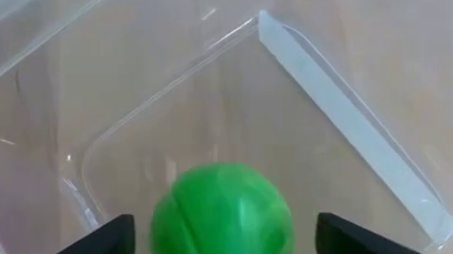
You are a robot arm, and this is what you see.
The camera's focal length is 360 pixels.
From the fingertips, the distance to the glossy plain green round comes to 0.7 cm.
